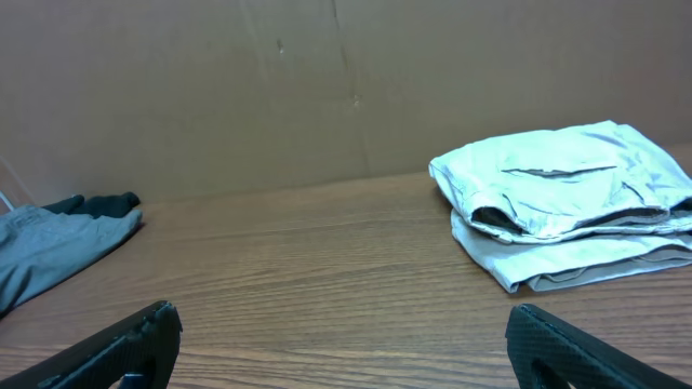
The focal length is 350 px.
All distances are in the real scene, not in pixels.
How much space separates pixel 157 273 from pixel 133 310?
0.074m

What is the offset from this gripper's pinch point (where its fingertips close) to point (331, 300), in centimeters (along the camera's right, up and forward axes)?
(-1.2, -8.1, 28.2)

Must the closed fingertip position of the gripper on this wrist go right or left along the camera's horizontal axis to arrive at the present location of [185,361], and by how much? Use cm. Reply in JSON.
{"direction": "left", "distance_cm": 15.3}

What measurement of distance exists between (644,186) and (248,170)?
596 mm

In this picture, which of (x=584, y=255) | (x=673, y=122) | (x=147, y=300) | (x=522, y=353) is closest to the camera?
(x=522, y=353)

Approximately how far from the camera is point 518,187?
0.398 m

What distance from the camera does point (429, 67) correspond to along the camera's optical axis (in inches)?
21.58

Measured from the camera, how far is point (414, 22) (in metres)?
0.521

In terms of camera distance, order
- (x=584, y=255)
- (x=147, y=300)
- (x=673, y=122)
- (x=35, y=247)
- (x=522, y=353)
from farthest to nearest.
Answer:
(x=35, y=247), (x=673, y=122), (x=147, y=300), (x=584, y=255), (x=522, y=353)

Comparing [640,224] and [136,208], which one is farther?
[136,208]

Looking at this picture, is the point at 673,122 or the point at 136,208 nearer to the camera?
the point at 673,122

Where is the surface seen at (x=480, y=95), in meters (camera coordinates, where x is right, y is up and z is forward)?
(0.219, 0.155, 0.555)

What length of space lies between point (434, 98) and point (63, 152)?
2.529 ft

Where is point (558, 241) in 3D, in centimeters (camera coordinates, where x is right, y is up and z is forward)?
(20.9, -4.7, 33.7)

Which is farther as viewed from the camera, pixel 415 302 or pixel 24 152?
pixel 24 152

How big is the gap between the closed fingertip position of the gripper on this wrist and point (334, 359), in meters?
0.241

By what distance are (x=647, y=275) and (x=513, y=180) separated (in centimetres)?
14.9

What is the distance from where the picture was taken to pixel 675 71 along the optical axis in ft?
1.635

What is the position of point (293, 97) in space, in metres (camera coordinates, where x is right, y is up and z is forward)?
(-0.085, 0.164, 0.602)

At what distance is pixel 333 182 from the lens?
0.666m

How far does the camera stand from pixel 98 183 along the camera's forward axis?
769 mm

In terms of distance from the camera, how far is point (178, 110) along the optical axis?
2.127 ft

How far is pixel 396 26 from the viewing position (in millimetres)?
528

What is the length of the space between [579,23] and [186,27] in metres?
0.597

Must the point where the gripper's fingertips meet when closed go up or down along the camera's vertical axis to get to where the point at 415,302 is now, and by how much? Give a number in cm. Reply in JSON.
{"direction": "down", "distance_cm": 7.4}

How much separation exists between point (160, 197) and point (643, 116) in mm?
895

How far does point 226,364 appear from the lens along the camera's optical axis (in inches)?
12.87
